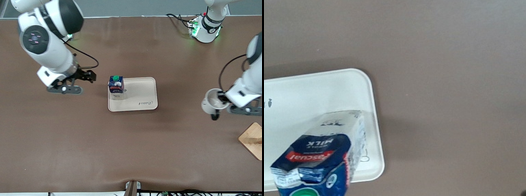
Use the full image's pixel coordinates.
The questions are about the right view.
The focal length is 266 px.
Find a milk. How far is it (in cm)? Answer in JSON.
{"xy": [319, 162], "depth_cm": 31.5}
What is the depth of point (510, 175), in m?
0.52
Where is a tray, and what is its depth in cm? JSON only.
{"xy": [268, 127], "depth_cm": 49.0}
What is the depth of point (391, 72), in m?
0.47
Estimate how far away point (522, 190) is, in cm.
52.9
